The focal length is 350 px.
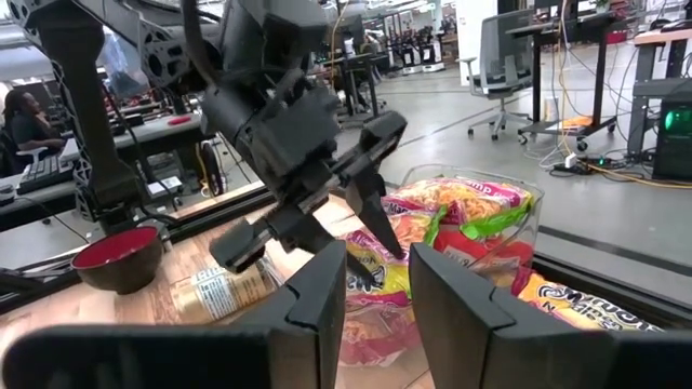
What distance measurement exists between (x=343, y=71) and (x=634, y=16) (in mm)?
3197

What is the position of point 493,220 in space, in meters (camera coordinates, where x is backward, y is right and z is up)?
(-0.313, 0.131, -0.022)

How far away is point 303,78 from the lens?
250mm

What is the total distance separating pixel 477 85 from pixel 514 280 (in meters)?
3.615

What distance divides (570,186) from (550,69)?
1.503m

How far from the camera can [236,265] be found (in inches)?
9.73

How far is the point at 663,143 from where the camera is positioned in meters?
2.209

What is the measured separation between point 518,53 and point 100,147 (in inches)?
142.78

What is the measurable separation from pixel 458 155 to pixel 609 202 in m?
1.393

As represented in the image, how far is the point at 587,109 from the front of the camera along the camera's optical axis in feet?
10.482

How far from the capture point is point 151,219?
0.636 meters

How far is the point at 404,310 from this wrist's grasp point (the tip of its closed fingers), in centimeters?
17.7

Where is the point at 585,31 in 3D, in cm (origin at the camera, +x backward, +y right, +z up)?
(-261.6, 179.2, 123.4)

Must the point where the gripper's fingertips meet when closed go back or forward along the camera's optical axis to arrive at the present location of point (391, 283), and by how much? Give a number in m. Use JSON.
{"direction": "forward", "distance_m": 0.159}

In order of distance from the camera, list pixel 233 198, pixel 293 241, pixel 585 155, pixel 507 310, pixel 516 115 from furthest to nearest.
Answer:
pixel 516 115
pixel 585 155
pixel 233 198
pixel 293 241
pixel 507 310

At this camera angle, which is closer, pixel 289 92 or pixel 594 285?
pixel 289 92

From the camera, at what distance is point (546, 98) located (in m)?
3.338

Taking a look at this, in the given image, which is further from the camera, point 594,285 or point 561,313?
point 594,285

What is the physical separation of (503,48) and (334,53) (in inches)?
91.64

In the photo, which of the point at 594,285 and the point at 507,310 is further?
the point at 594,285

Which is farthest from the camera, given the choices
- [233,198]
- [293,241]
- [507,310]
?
[233,198]

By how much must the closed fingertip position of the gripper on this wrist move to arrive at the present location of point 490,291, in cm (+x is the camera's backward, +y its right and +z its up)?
(3.7, 1.9, -0.1)

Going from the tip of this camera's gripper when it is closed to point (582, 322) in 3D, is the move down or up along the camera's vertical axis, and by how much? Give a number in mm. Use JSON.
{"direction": "down", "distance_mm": 73}

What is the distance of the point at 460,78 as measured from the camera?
218.10 inches

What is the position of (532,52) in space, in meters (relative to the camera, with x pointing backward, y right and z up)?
(-3.157, 1.681, 1.302)

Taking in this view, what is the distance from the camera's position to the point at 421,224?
31.6cm

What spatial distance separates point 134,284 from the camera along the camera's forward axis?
0.502m
